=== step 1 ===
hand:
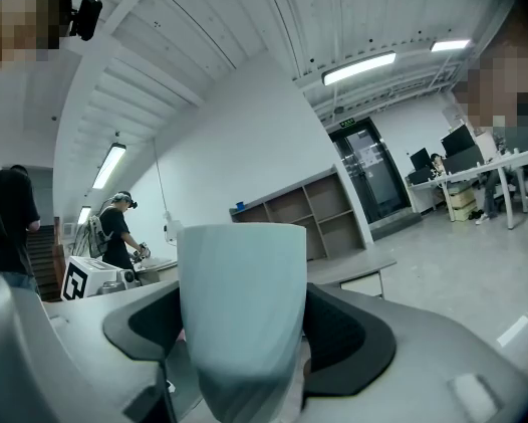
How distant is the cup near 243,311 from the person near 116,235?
5.6 ft.
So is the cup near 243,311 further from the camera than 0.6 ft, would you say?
No.
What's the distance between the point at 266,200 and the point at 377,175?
11.4 ft.
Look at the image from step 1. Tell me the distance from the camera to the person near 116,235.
3.4 ft.
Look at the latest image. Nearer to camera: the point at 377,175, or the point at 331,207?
The point at 331,207.
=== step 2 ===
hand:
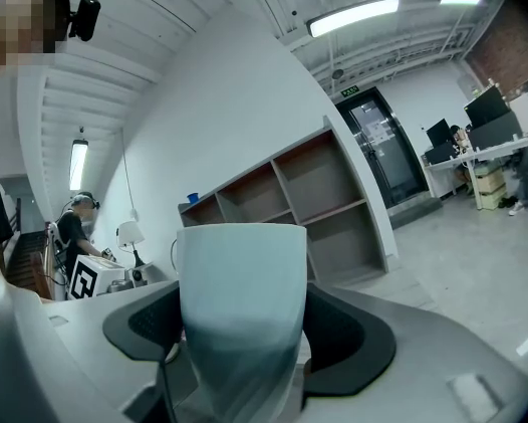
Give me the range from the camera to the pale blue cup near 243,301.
0.2 ft.
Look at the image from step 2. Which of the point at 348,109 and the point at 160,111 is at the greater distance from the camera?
The point at 348,109.
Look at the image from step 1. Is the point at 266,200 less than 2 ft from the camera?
No.
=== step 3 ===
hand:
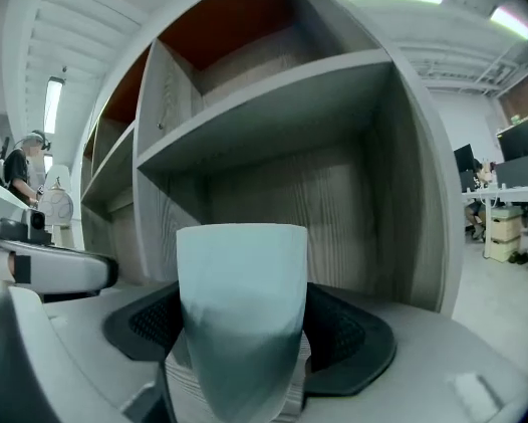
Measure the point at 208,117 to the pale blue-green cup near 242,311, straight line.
0.4 ft.
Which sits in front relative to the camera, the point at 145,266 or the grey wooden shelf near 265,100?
The grey wooden shelf near 265,100.
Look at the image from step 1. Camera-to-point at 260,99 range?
4.2 ft.
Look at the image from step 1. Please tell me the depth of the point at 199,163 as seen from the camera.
5.0 ft.
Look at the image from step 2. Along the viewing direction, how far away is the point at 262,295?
0.2 ft.
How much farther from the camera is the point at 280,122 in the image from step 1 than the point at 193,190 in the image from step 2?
0.9 ft.
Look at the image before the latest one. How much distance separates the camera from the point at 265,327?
0.2 ft.
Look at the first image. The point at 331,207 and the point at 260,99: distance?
3.9 ft.
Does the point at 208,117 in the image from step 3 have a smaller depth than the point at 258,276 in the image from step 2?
No.
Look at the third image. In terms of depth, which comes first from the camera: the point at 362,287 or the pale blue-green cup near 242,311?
The pale blue-green cup near 242,311.
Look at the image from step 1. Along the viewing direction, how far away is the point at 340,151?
11.3 ft.
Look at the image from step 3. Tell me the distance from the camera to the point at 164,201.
0.6 ft.
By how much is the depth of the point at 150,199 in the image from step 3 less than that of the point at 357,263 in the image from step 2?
1.5 ft.
